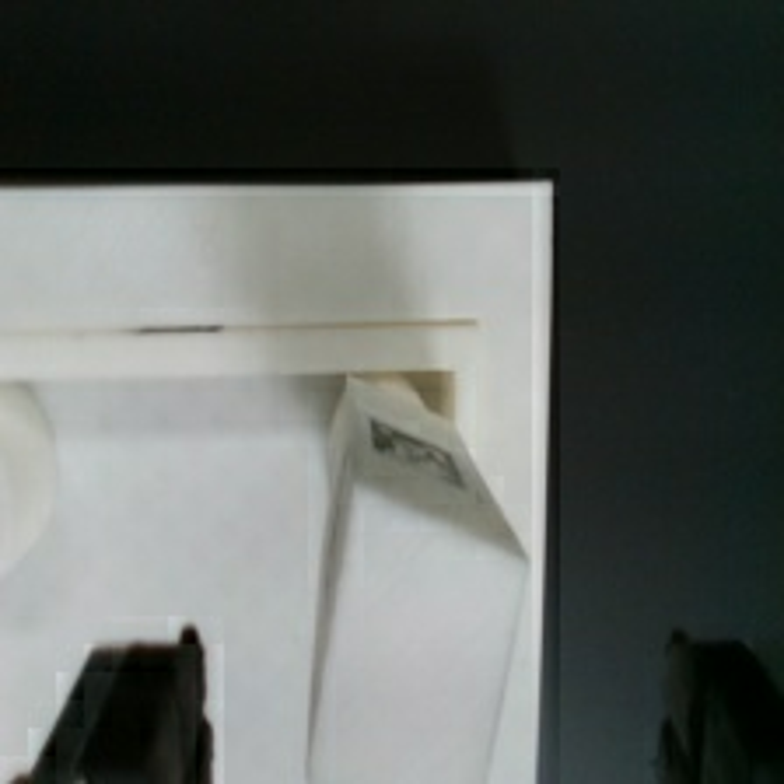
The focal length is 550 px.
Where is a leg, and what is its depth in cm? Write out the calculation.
Location: (428, 561)
Endpoints: (324, 578), (523, 594)
Apparent size = sqrt((523 - 324)^2 + (594 - 578)^2) = 200 px
Actual size ≈ 3.2 cm
Depth = focal length * actual size / apparent size = 550 * 3.2 / 200 = 8.8 cm
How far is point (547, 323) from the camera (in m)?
0.150
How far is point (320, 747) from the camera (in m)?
0.088
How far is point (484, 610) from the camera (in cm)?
8.9
